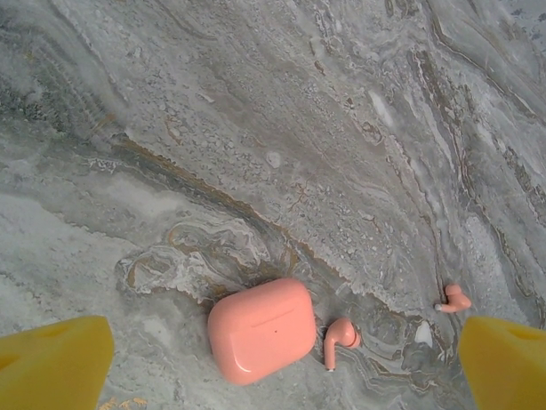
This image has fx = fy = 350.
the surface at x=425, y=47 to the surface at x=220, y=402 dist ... 13.1 inches.
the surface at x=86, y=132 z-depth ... 6.4 inches.
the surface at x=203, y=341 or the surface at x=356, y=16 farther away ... The surface at x=356, y=16.
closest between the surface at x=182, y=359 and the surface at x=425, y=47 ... The surface at x=182, y=359.
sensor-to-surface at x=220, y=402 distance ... 7.0 inches.
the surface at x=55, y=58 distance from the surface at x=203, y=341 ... 6.0 inches.
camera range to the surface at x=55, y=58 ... 6.3 inches.
